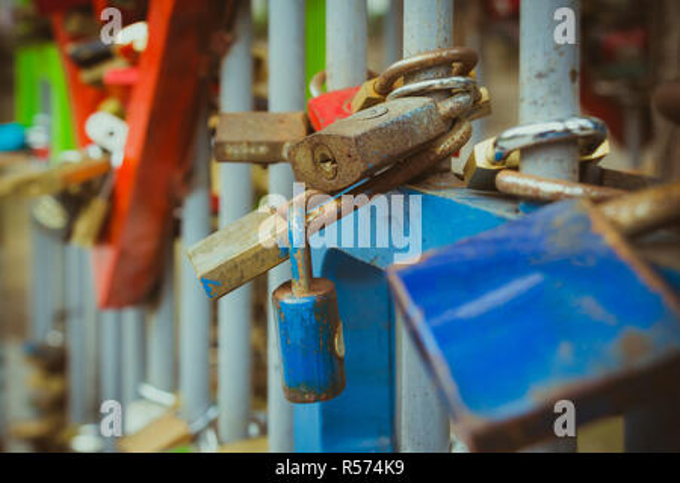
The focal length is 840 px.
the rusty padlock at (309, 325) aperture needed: 21mm
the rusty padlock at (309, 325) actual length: 67mm
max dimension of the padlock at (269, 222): 108mm
